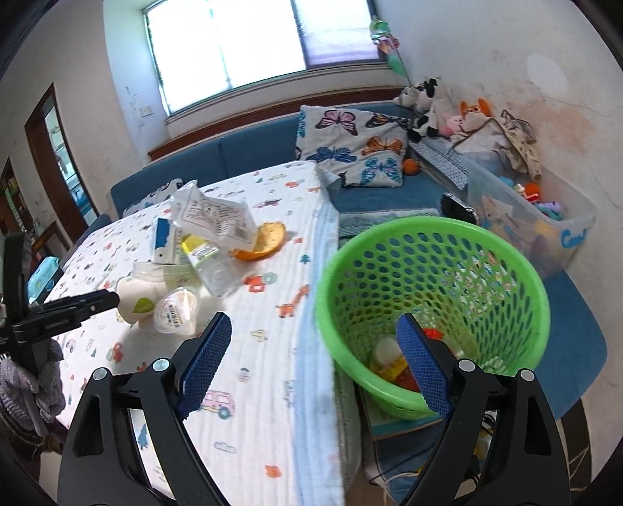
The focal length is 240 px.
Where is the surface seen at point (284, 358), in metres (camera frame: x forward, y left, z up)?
(0.208, 0.028, -0.101)

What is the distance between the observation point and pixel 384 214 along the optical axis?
2.929 feet

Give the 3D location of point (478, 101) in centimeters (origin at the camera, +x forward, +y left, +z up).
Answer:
(73.6, -74.8, 67.7)

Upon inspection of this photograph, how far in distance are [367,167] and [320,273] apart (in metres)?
0.93

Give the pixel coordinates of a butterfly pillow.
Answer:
(354, 150)

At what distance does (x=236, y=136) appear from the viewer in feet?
4.06

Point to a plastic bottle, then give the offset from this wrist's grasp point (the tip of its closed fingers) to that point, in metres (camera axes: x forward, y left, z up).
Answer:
[208, 265], offset (0.131, 0.123, 0.020)

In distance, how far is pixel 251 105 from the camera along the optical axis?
170.0cm

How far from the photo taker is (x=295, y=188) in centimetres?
48.8

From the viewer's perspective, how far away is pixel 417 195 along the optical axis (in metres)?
0.96

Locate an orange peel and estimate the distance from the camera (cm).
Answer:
[265, 239], 34.9 cm

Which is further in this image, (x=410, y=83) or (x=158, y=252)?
(x=410, y=83)

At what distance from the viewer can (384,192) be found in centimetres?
102.3

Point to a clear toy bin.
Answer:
(545,230)

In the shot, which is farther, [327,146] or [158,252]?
[327,146]

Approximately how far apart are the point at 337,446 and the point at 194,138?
1891mm

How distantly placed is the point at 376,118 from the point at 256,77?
1.26 meters

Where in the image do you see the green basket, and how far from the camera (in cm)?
(428, 280), 36.9 cm

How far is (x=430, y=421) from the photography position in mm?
288

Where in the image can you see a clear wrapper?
[212, 216]

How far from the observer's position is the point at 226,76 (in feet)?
5.24

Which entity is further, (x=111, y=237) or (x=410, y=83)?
(x=410, y=83)

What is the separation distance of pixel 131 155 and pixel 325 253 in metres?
1.89
